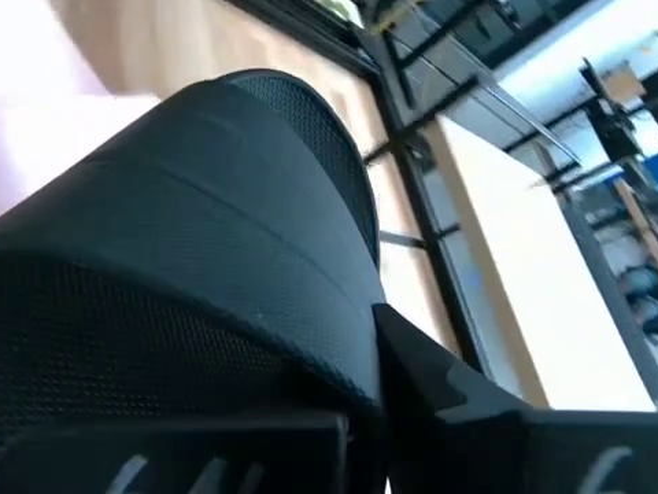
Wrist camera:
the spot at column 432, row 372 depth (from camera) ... 2.8 inches.
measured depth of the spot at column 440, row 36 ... 125.2 inches.
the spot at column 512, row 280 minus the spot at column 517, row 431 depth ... 8.3 inches.
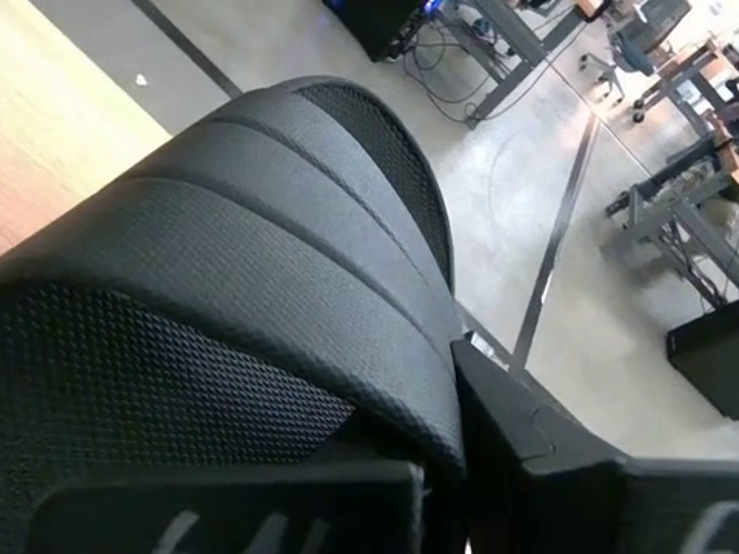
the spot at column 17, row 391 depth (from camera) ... 4.2 inches.
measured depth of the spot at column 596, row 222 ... 127.6 inches.
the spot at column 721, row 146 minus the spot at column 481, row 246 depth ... 16.5 inches.
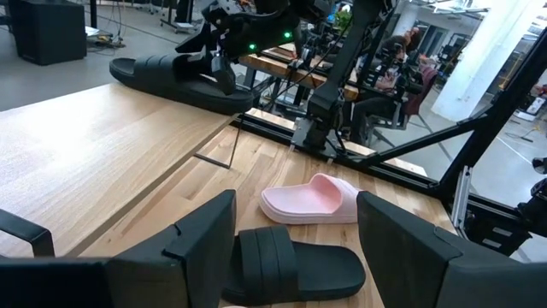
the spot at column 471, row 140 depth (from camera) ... 25.9 inches.
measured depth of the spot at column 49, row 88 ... 93.6 inches.
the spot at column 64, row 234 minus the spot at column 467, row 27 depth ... -151.6 inches.
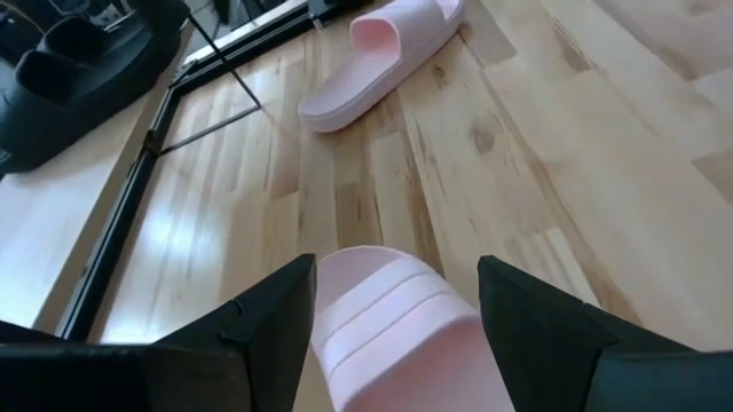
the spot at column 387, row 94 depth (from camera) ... 17.6 inches.
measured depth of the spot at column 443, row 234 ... 12.0 inches.
